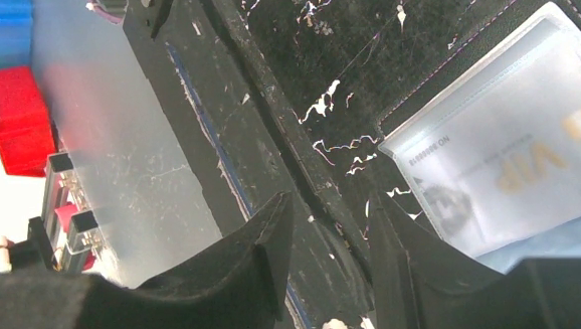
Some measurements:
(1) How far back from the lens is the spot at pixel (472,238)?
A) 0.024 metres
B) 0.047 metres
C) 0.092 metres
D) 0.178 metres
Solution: D
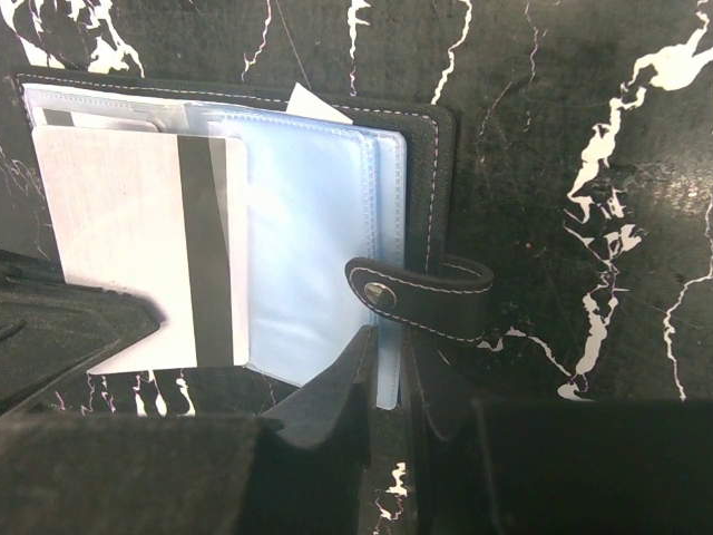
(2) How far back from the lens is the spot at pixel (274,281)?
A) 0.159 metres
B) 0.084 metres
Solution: A
